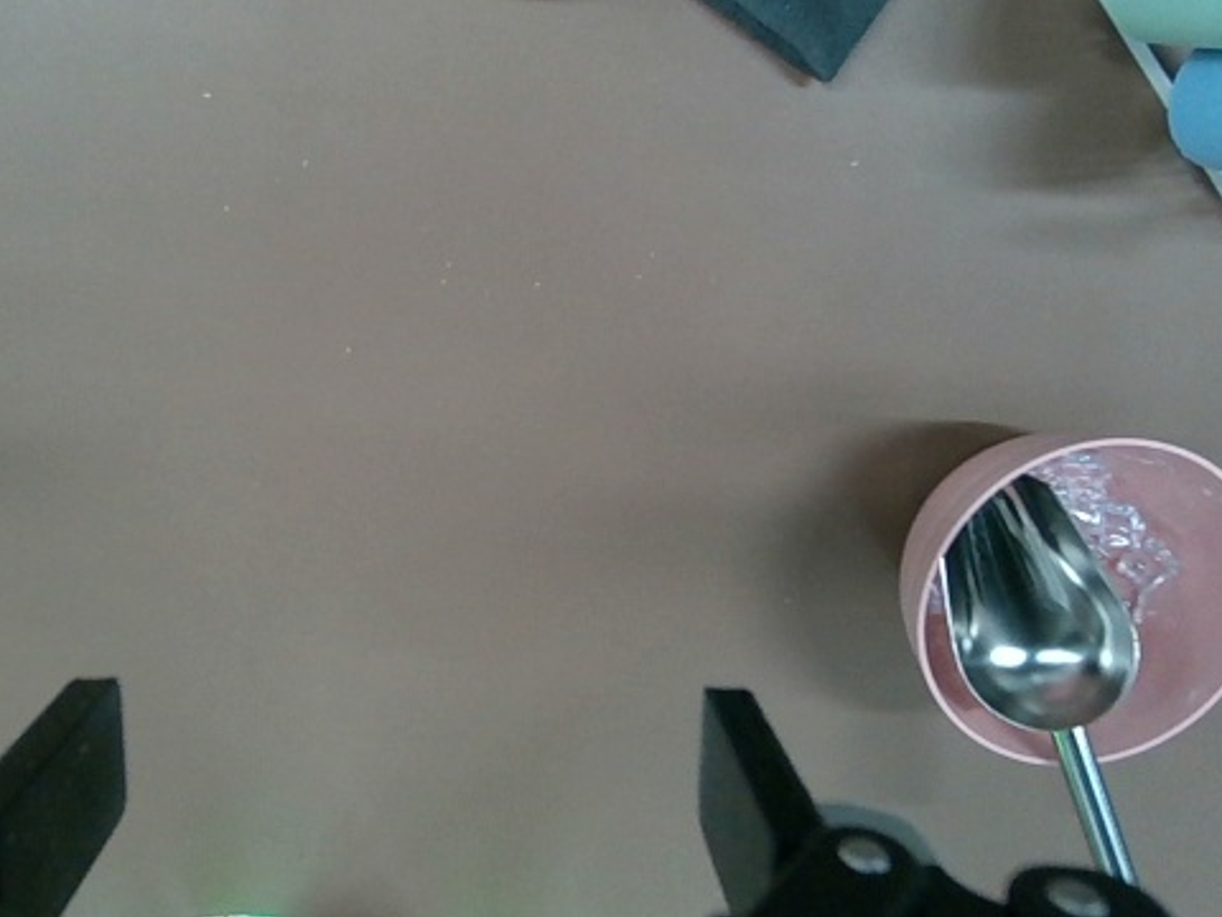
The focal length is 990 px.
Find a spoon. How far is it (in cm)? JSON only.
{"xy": [1047, 645], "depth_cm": 56.2}
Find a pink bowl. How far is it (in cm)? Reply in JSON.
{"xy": [1200, 620], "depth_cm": 58.3}
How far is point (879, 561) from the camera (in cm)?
62.8
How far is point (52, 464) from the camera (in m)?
0.598
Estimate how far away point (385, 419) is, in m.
0.598
